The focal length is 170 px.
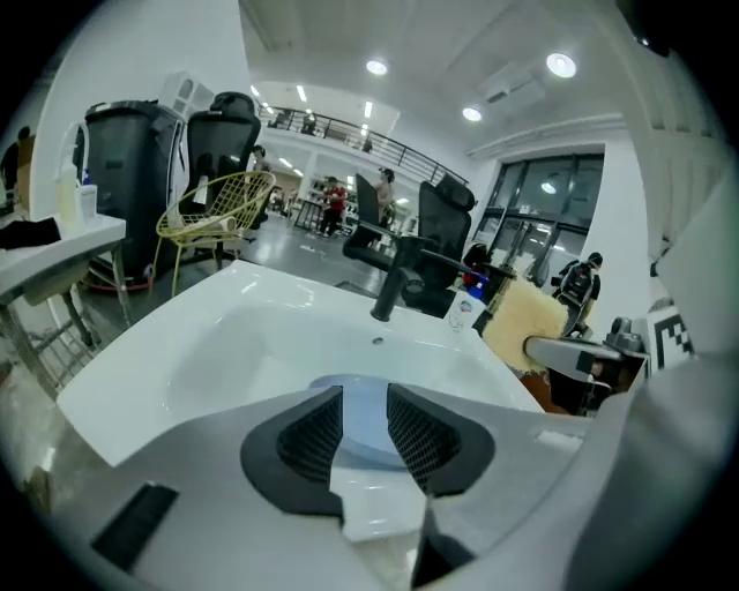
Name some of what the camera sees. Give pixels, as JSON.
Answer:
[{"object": "plate", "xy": [353, 417]}]

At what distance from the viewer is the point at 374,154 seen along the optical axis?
4542 mm

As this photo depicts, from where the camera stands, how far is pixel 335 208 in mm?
3933

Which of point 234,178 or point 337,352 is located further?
point 234,178

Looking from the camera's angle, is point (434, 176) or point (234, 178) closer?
point (234, 178)

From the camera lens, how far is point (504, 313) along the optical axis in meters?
0.162

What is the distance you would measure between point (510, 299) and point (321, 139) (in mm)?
6157

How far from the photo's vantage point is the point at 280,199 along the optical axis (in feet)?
14.808

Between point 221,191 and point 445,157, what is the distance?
21.321ft

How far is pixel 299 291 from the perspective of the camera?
340 millimetres

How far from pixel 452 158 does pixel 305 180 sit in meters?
4.756

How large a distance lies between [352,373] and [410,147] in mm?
6556

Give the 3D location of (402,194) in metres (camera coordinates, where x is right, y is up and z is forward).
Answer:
(1.148, 3.327, 5.070)

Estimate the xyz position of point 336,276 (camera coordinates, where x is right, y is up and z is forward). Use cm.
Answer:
(-32.4, 23.2, 185.8)

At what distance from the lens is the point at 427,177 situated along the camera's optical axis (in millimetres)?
4826

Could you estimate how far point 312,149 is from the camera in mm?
4135

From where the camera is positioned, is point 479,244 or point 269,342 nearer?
point 269,342

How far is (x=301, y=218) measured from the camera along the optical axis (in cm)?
419.7
